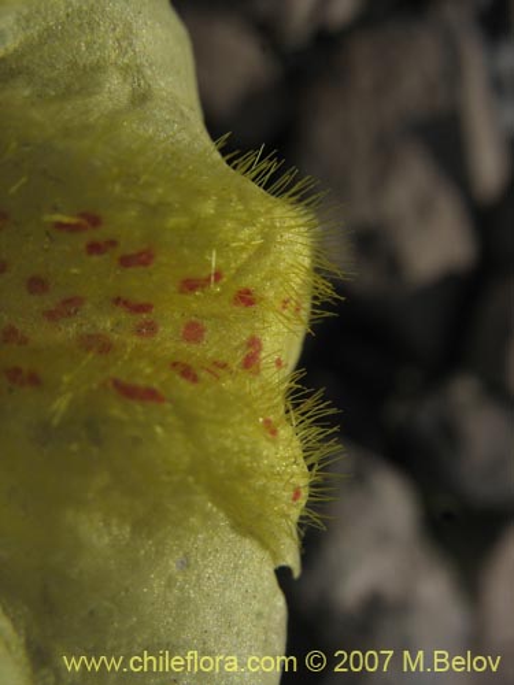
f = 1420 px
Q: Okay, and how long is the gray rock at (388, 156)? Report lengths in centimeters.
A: about 2.0 cm
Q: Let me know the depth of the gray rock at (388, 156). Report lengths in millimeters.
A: about 108 mm
